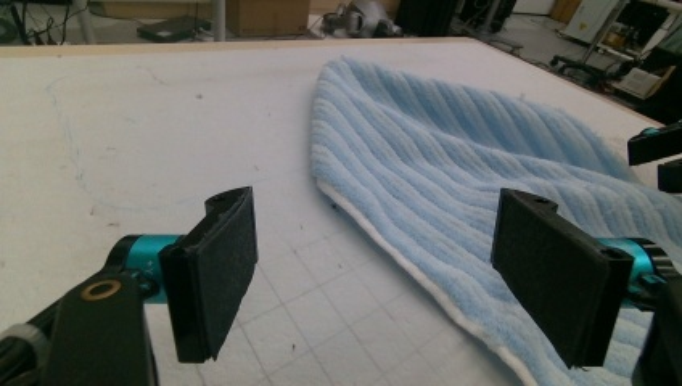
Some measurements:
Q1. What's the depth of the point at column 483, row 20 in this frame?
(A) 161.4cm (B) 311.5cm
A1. (B)

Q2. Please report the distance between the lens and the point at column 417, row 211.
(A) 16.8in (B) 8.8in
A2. (B)

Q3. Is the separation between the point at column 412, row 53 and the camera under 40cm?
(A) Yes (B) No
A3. (B)

